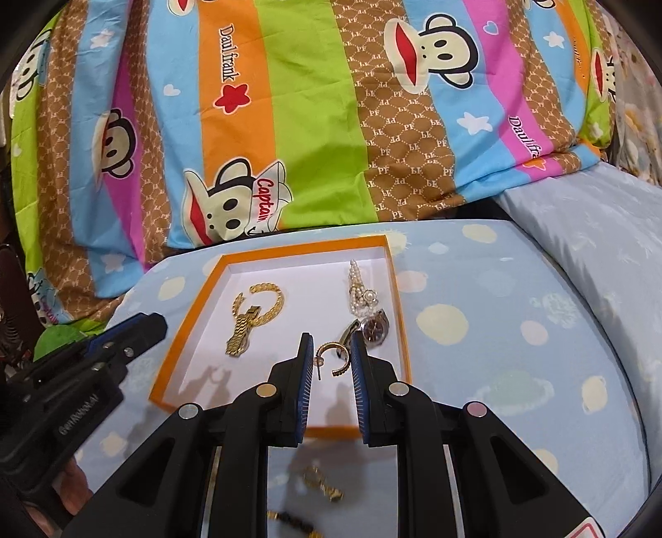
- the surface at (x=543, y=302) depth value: 19.6 cm
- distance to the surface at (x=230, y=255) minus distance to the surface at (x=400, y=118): -4.9 cm
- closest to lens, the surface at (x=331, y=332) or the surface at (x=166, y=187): the surface at (x=331, y=332)
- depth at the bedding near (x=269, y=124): 37.1 cm
